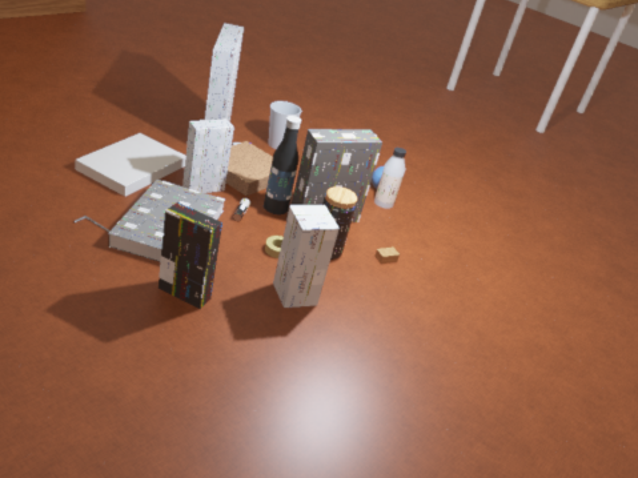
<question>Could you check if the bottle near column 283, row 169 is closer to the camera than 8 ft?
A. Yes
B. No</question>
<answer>A. Yes</answer>
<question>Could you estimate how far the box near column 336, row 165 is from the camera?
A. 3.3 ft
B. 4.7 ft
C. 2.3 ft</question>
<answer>B. 4.7 ft</answer>
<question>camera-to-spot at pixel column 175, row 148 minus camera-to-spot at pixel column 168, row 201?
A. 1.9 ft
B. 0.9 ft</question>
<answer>B. 0.9 ft</answer>
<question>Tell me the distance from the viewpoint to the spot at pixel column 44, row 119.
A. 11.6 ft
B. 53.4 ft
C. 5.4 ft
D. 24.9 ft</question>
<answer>C. 5.4 ft</answer>
